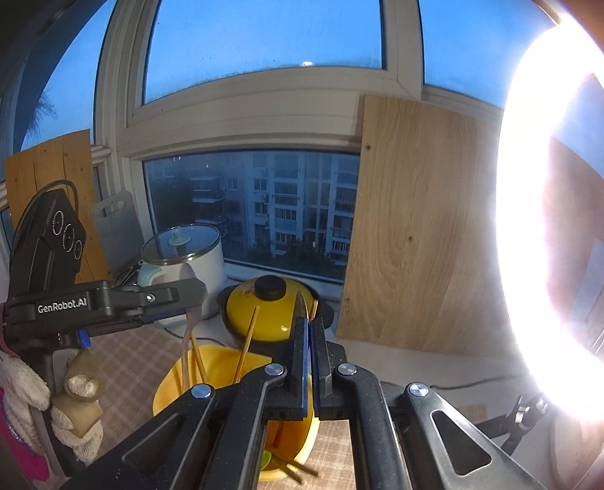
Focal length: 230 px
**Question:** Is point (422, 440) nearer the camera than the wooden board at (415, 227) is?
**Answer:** Yes

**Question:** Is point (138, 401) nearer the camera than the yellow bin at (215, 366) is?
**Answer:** No

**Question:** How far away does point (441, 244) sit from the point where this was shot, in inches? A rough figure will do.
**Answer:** 12

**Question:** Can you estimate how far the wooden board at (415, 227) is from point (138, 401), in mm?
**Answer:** 514

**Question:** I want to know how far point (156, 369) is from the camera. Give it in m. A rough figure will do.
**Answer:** 0.31

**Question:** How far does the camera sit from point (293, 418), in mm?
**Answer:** 66

